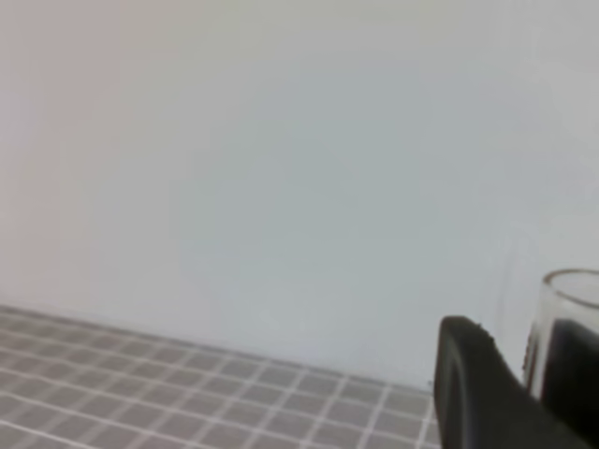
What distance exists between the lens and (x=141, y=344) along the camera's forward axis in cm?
73.0

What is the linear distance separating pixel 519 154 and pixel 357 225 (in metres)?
0.17

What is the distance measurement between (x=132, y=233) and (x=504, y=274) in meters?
0.44

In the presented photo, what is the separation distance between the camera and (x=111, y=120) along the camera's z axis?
0.68m

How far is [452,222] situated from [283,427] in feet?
0.85

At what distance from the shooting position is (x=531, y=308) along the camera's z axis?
550mm

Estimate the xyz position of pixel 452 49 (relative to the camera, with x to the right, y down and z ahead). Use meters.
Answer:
(0.144, -0.168, 0.505)

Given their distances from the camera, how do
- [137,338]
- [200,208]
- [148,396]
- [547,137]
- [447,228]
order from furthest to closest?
[137,338] > [200,208] > [148,396] > [447,228] > [547,137]

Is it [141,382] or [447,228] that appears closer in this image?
[447,228]

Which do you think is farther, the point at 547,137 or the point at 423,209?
the point at 423,209

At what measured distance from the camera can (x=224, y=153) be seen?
24.82 inches

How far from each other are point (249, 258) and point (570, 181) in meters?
0.34

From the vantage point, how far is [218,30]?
1.925 feet

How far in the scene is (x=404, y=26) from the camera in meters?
0.52

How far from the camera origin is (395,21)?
1.693 ft

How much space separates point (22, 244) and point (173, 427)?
0.40 metres

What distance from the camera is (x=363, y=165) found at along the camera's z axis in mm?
569

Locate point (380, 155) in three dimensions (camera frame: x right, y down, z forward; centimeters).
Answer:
(9.0, -8.3, 56.0)

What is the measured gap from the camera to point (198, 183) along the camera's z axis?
656 millimetres

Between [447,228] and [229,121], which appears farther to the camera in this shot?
[229,121]

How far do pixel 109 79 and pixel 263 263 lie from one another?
27.6 cm

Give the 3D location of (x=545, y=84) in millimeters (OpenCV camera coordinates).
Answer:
(217, -131, 487)

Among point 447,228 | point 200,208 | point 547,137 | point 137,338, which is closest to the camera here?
point 547,137
